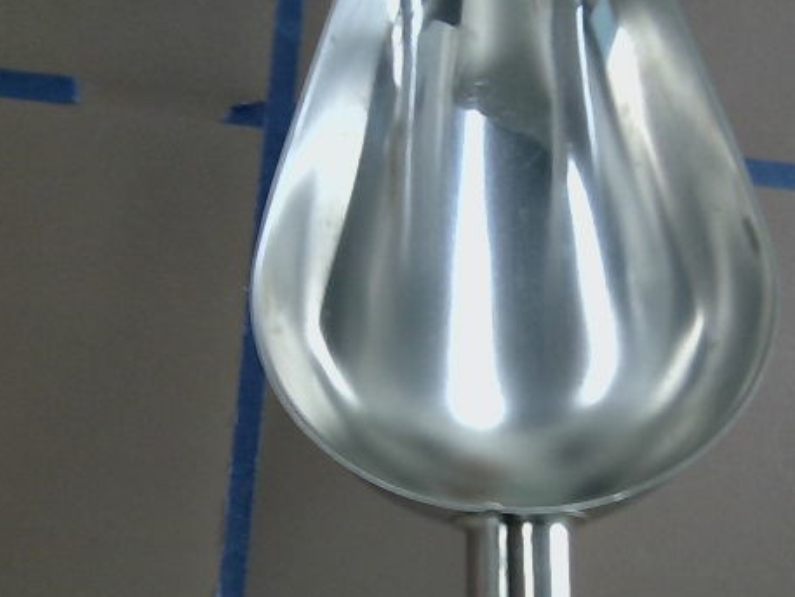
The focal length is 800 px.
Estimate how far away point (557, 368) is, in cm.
15.7
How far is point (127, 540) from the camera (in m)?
0.303
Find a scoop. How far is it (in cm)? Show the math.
Position in the image: (514, 291)
Opposite edges: (279, 395), (748, 395)
Apparent size = 748 - 279 = 469 px
Physical size ≈ 9.1 cm
Depth = focal length · physical size / apparent size = 800 · 9.1 / 469 = 15.5 cm
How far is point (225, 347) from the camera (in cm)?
30.1
